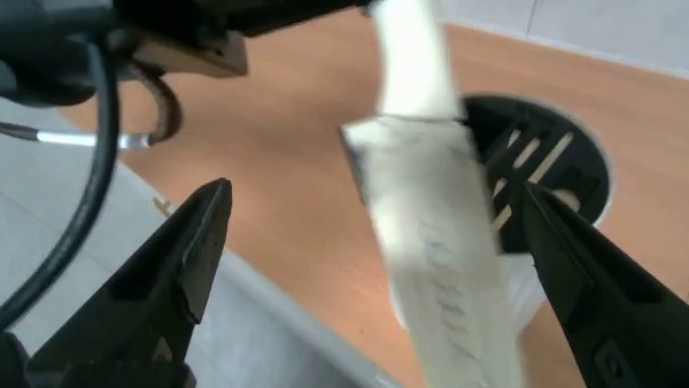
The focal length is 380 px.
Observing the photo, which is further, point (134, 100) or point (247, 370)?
point (247, 370)

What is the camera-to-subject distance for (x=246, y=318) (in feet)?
4.40

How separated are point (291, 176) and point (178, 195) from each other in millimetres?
175

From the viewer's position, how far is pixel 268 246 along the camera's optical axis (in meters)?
0.49

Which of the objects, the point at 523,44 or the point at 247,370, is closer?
the point at 523,44

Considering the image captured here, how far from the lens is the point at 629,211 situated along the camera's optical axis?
445 millimetres

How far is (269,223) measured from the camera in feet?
1.70

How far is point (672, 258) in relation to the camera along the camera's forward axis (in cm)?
40.2

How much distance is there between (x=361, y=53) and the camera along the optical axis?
2.488 ft

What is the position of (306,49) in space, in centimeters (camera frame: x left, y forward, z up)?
(8.3, 80.4, 30.7)

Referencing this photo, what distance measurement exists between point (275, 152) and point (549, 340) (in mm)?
450

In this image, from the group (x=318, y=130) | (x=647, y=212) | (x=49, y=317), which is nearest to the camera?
(x=647, y=212)

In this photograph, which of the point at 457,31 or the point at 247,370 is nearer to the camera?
the point at 457,31

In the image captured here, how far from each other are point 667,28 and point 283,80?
0.62 meters

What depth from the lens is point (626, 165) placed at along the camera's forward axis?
484 mm

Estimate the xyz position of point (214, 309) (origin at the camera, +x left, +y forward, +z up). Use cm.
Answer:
(47.9, 137.5, -42.4)

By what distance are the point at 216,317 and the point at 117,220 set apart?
19.85 inches

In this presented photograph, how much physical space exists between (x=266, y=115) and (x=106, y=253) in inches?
30.06

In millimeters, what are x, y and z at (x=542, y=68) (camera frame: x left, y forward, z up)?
(-336, 639, 214)

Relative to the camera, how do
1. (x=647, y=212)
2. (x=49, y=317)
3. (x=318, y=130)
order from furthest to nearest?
(x=49, y=317) > (x=318, y=130) > (x=647, y=212)

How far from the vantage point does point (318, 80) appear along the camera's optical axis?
71.9cm

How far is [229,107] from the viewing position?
713mm

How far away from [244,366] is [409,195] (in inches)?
51.10
